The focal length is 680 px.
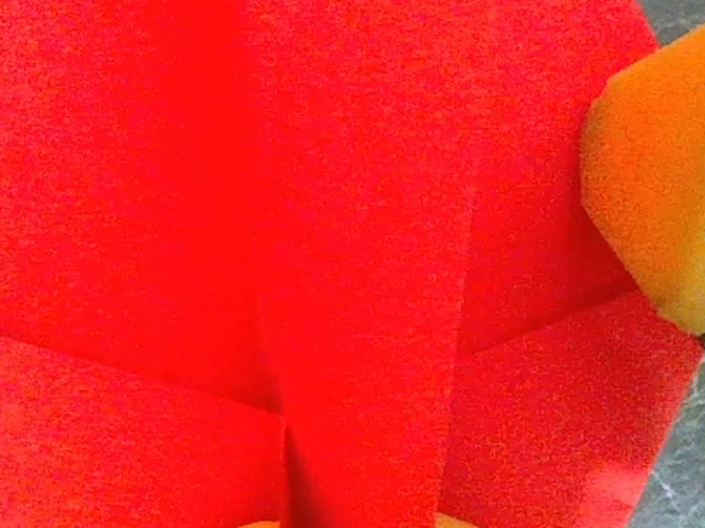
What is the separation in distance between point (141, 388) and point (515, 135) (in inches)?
2.45

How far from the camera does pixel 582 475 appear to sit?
9.8cm

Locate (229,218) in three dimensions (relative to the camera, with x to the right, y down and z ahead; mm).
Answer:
(-17, -6, 93)

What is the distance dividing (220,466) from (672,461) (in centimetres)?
7.2

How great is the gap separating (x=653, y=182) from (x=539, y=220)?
22 mm

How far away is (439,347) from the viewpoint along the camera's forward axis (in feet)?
0.203

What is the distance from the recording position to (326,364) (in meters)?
0.077

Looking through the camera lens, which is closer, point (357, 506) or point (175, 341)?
point (357, 506)

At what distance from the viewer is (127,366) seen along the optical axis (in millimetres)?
92

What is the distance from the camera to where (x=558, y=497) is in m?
0.097

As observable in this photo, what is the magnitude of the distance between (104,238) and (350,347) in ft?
0.134

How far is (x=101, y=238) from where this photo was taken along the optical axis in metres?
0.092

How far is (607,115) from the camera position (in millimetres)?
90

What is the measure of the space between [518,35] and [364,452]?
61mm

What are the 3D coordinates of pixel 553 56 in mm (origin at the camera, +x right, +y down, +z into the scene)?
(28, -29, 97)

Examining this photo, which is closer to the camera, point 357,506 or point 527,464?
point 357,506

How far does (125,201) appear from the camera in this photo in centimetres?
9.2

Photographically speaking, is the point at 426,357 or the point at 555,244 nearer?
the point at 426,357

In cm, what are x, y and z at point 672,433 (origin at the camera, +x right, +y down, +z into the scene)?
(5.2, 2.7, 10.9)

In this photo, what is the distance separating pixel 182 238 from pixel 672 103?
62mm

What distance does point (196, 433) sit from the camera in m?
0.091
